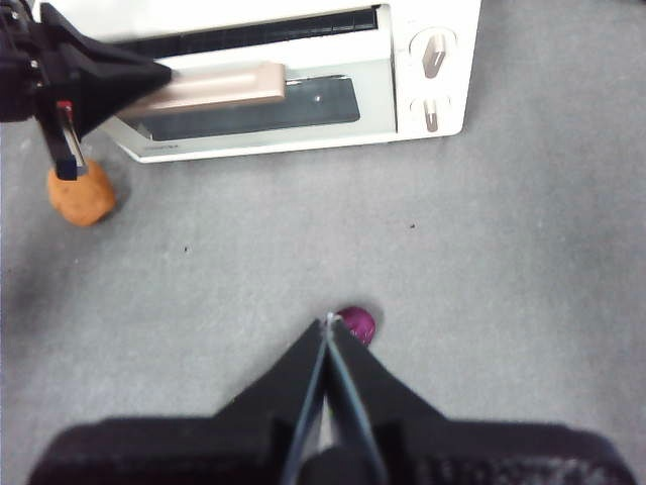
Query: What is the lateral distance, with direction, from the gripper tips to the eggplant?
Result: Something like 2.4 centimeters right.
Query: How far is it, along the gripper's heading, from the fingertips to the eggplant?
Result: Around 23.1 centimeters forward.
